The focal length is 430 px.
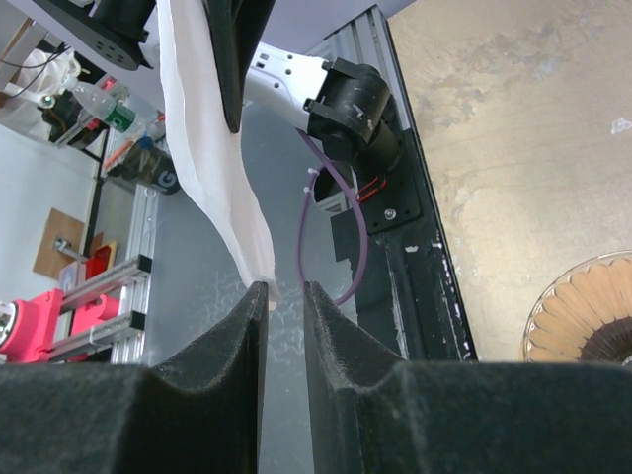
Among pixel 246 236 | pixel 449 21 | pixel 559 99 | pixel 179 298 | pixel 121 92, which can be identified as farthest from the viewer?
pixel 121 92

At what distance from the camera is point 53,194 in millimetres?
2594

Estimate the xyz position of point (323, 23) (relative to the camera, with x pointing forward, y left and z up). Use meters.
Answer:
(0.713, -0.011, 0.353)

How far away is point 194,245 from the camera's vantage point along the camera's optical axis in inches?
28.19

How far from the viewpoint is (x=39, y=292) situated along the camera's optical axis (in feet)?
7.524

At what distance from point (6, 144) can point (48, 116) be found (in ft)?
4.537

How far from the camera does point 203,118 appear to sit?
0.467ft

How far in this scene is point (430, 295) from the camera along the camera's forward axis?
45.1 centimetres

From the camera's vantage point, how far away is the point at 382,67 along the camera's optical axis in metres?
0.627

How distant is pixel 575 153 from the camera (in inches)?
16.91

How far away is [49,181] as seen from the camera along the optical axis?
2599mm

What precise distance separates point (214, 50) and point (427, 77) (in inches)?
19.33

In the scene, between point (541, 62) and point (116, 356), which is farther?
point (116, 356)

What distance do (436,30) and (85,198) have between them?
278.3 centimetres

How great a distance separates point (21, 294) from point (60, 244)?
15.91 inches

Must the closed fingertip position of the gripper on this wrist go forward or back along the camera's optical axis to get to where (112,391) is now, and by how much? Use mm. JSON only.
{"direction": "back", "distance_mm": 118}

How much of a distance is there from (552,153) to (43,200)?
2.817 m

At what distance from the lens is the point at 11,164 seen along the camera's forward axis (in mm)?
2403

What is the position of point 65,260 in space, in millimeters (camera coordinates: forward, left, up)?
(2504, 1526, -141)

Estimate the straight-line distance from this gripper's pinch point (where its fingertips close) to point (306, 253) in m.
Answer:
0.416

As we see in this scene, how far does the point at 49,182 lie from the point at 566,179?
2.913 m

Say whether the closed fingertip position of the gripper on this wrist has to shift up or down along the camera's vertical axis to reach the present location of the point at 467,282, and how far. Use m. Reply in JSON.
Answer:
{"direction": "down", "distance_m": 0.029}

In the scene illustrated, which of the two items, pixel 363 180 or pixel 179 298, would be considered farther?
pixel 179 298

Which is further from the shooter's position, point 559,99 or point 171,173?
point 171,173

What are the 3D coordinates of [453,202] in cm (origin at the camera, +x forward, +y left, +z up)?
(48.3, -15.1, 3.7)

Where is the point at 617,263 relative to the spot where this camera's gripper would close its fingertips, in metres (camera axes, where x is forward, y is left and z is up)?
(0.099, -0.179, 0.003)

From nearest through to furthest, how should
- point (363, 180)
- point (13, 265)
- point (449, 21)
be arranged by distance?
point (363, 180) < point (449, 21) < point (13, 265)
